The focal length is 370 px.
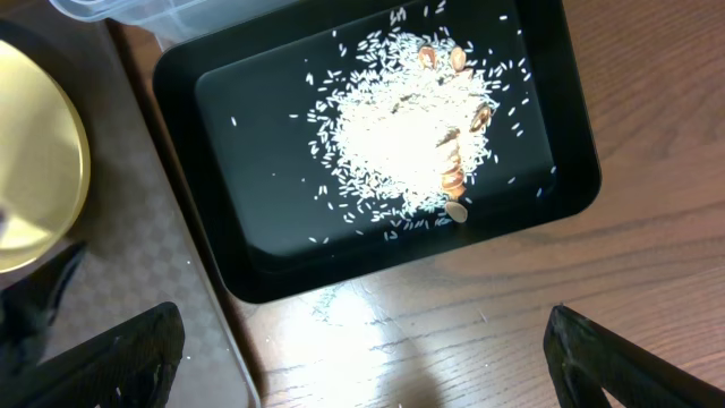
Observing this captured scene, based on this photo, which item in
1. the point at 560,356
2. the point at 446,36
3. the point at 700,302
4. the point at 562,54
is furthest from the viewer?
the point at 700,302

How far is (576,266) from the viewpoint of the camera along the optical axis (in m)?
0.294

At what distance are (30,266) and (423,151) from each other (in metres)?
0.342

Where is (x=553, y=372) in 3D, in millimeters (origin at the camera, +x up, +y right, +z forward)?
(-43, 49, 92)

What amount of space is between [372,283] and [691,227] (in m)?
0.255

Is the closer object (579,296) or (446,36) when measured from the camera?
(446,36)

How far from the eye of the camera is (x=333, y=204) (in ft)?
0.959

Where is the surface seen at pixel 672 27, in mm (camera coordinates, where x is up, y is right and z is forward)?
(127, 229, 266)

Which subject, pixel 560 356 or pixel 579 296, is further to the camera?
pixel 579 296

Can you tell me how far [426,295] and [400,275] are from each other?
0.089 feet

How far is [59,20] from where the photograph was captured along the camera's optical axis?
28.0 cm

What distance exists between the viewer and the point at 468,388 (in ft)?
1.027

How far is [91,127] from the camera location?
291 mm

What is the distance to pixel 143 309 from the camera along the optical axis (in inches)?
12.25

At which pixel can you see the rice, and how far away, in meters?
(397, 149), 0.283 meters

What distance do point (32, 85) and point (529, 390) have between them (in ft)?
1.551

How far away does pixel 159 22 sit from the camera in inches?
8.52

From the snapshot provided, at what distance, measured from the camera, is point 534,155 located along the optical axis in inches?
11.12
